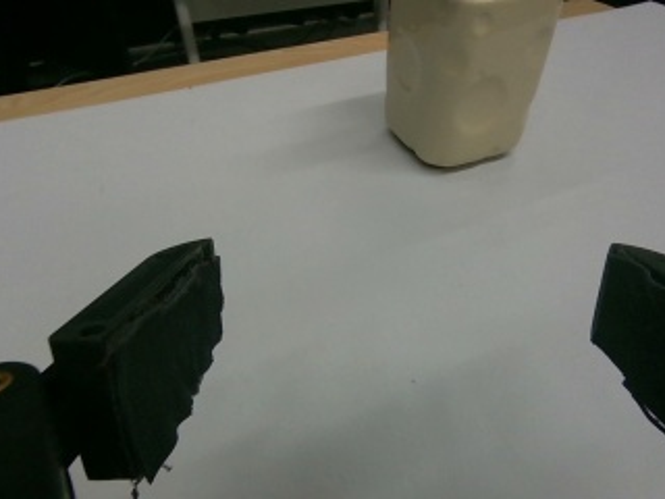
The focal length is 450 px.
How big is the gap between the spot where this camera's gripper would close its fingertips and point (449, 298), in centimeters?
11.6

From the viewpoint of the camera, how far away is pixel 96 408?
6.5 centimetres

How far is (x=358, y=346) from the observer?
0.201 metres

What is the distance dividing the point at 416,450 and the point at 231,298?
0.361 ft

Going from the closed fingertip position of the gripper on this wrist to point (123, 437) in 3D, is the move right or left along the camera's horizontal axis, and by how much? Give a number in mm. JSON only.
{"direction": "left", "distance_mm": 48}

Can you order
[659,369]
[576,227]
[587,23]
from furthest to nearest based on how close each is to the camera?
[587,23] → [576,227] → [659,369]

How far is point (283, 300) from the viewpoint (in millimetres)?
221

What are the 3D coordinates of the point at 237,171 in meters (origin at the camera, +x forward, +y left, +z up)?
(0.299, 0.061, 0.051)

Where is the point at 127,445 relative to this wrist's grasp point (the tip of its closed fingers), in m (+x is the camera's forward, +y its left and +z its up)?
(-0.044, 0.048, -0.022)

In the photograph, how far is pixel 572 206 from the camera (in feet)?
0.879

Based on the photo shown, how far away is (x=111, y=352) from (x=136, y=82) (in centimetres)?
44.5

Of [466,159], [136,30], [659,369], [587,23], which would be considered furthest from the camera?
[136,30]

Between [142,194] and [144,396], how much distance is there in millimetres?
237

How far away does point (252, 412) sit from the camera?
0.181 m

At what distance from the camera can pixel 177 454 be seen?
0.170 meters

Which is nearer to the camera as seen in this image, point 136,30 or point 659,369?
point 659,369

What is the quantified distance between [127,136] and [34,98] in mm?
159

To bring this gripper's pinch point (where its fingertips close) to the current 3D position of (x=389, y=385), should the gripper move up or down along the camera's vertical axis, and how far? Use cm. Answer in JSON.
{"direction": "down", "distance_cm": 5.1}

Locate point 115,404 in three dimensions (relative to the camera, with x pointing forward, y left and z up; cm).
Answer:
(6.5, 3.0, -2.2)

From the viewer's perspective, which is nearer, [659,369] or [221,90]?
[659,369]

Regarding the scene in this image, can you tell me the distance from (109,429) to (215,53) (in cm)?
209.1

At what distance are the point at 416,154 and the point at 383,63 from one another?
0.167 metres

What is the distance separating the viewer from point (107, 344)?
64 mm

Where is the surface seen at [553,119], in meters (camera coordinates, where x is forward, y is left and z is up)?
(0.344, -0.176, 0.103)

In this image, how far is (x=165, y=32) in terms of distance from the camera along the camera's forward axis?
179.0cm

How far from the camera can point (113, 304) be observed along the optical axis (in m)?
0.073
